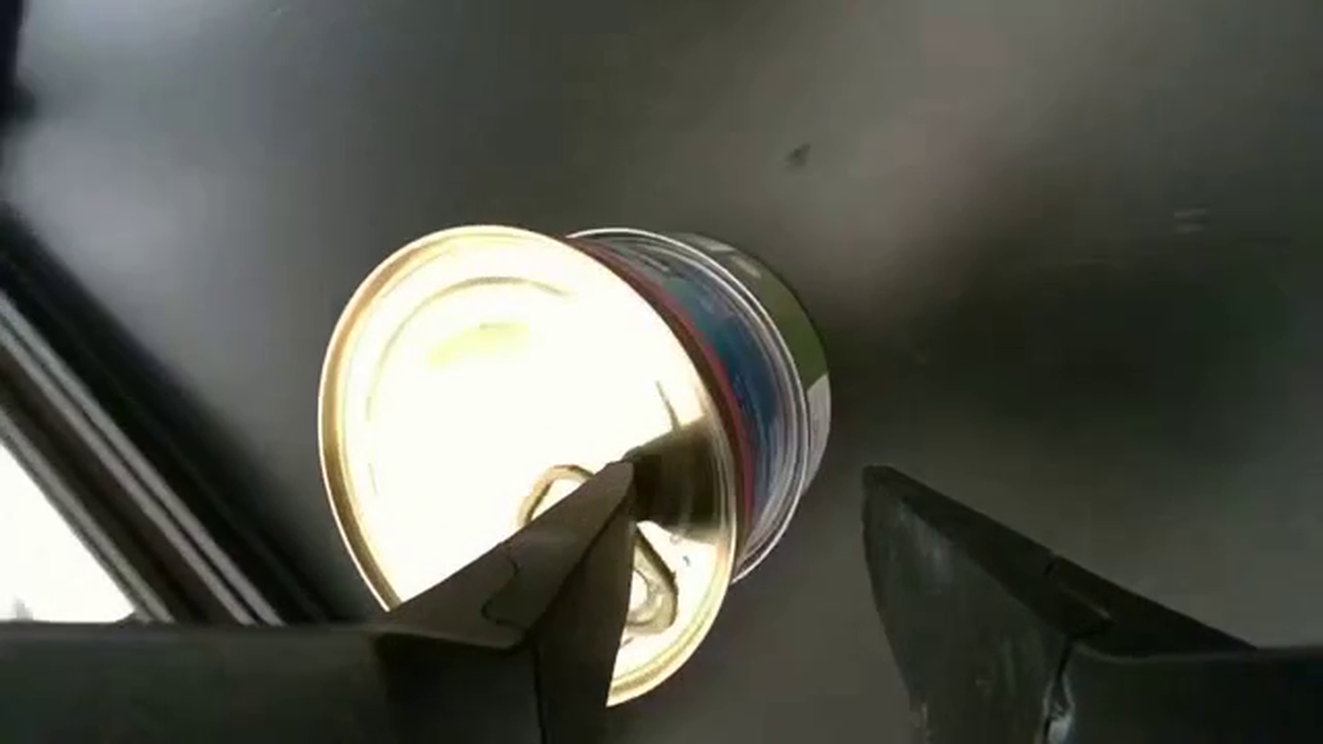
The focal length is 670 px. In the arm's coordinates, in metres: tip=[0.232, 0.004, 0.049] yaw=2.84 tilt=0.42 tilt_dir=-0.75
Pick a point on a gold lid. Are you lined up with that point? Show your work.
Gold lid: at (507, 373)
Spot straight below the gripper: (729, 494)
Gap right in the picture ≈ -0.031 m
Gap up in the picture ≈ 0.021 m
Picture right, in the arm's axes = (cos(yaw), sin(yaw)) = (cos(2.84), sin(2.84)) = (-0.955, 0.297)
Picture up, in the arm's axes = (-sin(yaw), cos(yaw)) = (-0.297, -0.955)
Move = gap right · picture right + gap up · picture up = -0.031 · (-0.955, 0.297) + 0.021 · (-0.297, -0.955) = (0.023, -0.029) m
New position = tip + move = (0.232, 0.004) + (0.023, -0.029) = (0.255, -0.025) m
Distance to move = √(0.023² + (-0.029)²) = 0.037 m
Lined up (within 0.02 m)? 0.037 ≥ 0.02, so no
